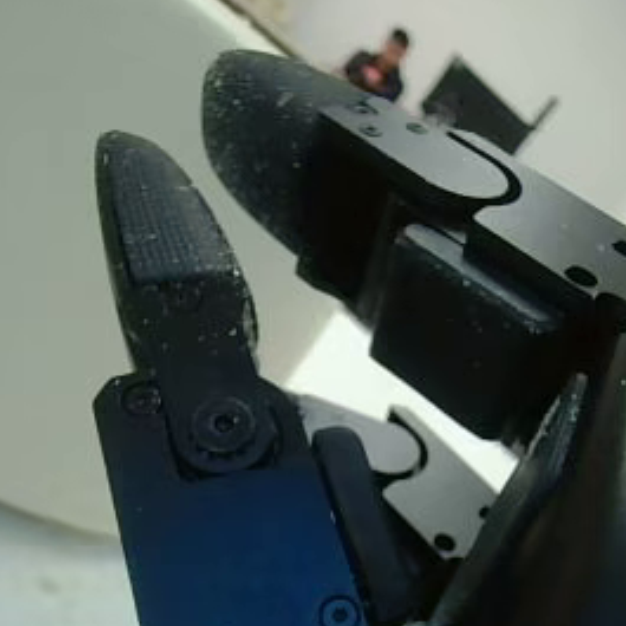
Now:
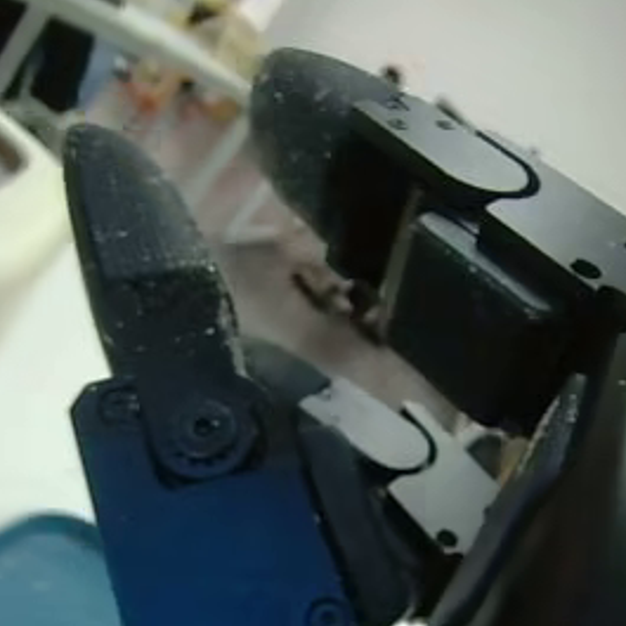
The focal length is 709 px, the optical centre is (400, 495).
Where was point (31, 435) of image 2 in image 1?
hidden
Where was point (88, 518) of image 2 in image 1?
hidden
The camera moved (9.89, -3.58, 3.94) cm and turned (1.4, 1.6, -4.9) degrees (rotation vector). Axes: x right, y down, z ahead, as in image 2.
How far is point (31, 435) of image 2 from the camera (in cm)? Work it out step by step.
Match in image 1: hidden, so can't triangulate
Depth by eye ≈ 37.9 cm
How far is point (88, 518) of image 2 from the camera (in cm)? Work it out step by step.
Match in image 1: hidden, so can't triangulate
Depth by eye ≈ 36.7 cm
